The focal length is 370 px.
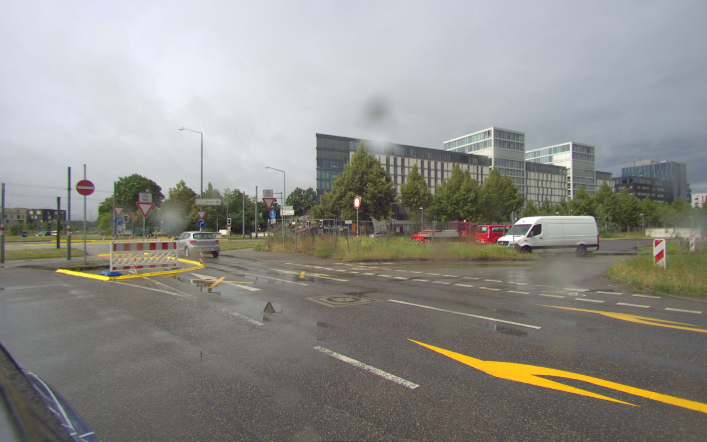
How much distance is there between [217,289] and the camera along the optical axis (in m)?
31.2

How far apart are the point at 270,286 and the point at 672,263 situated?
71.9ft

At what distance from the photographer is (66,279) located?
11.2 m

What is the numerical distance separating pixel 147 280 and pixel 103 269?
3.73m

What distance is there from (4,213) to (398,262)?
18.6 m

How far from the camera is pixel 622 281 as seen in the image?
35.0 feet

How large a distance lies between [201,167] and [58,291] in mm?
23615

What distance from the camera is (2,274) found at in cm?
1255

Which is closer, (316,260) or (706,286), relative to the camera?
(706,286)

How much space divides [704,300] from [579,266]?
17.3 meters

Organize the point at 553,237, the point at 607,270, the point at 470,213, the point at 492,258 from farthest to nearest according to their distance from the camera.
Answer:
the point at 470,213 → the point at 553,237 → the point at 492,258 → the point at 607,270

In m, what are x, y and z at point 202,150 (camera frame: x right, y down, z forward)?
(-12.42, -5.77, 31.29)

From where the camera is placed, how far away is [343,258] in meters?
18.0

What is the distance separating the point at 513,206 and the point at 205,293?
5626 cm

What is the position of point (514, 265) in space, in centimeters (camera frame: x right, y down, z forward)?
(908, 244, 2003)

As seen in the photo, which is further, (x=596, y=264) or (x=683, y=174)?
(x=596, y=264)

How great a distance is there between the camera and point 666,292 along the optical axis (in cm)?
859

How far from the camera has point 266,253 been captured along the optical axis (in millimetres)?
22916

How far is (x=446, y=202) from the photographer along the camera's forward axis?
207ft

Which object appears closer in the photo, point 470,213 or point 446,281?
point 446,281

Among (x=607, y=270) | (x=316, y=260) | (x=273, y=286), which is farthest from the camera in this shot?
(x=273, y=286)

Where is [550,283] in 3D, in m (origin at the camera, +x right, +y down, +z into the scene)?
(12.53, 3.80, 22.73)

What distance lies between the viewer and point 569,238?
917 inches
